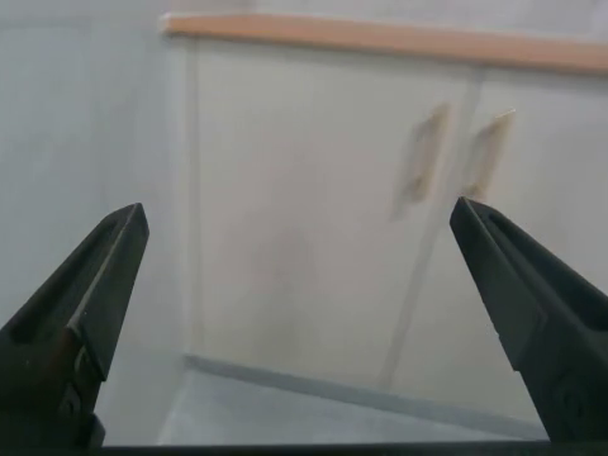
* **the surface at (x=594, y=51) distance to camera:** 0.57 meters
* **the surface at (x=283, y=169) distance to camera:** 0.67 meters
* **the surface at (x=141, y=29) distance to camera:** 0.52 meters
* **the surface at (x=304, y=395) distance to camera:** 0.97 meters
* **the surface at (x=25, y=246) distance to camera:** 0.37 meters
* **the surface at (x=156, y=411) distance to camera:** 0.80 meters
